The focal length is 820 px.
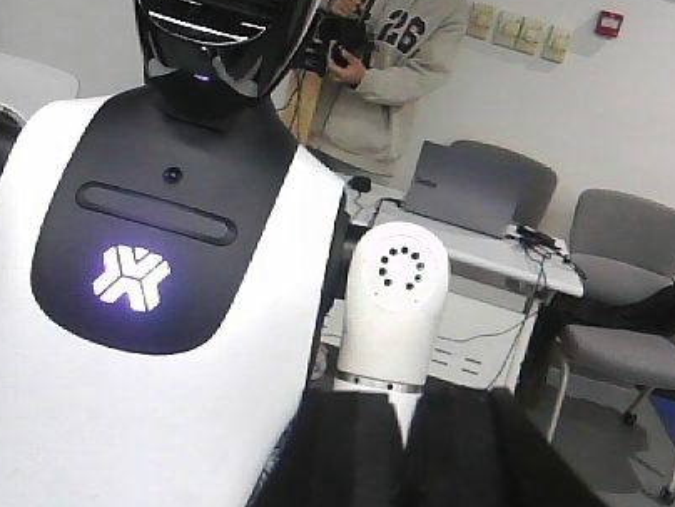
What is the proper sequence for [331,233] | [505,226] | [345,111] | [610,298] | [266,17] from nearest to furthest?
1. [266,17]
2. [331,233]
3. [505,226]
4. [345,111]
5. [610,298]

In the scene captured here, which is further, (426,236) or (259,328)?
(426,236)

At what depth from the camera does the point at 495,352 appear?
233.8 cm

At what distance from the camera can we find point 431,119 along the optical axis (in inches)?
133.73

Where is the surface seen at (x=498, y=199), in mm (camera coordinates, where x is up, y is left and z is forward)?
(156, -469, 2378)

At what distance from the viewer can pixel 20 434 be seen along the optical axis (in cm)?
71.3

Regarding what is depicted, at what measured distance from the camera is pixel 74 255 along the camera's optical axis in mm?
681

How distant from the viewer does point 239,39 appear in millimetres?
659

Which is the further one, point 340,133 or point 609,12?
point 609,12

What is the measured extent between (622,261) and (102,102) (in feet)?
8.631

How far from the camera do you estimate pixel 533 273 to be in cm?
220.7

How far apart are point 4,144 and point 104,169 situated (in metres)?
0.124

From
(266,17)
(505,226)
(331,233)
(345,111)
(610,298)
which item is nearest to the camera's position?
(266,17)

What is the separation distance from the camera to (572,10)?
3.233m

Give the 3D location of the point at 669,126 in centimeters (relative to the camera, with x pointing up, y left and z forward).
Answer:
(52.6, -137.0, 332.1)

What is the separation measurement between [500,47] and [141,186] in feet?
9.299

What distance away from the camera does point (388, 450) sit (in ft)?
0.328

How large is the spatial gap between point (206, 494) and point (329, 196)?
0.917 feet

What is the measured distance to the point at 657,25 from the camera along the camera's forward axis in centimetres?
322.1

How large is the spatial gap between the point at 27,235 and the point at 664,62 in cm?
310.3

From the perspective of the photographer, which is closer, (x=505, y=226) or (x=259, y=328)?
(x=259, y=328)

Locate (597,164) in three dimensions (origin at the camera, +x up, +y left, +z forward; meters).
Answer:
(0.371, -1.087, 3.383)

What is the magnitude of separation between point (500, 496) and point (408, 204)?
2.311 m
